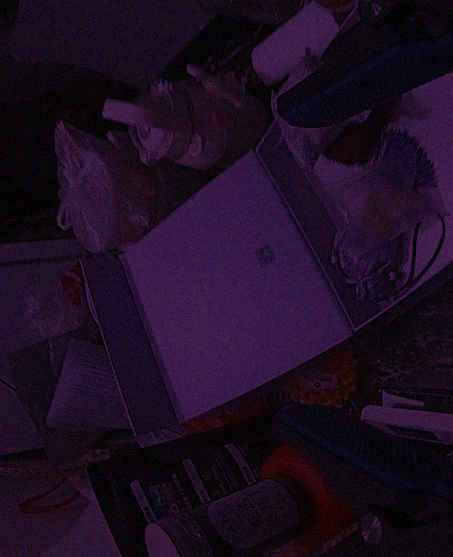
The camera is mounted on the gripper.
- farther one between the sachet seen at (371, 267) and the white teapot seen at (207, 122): The white teapot.
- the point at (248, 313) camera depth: 45 cm.
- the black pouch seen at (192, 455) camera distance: 41 cm.
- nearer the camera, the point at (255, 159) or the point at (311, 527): The point at (311, 527).
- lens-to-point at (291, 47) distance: 45 cm.
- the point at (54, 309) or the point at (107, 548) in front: The point at (107, 548).
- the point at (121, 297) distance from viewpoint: 53 cm.
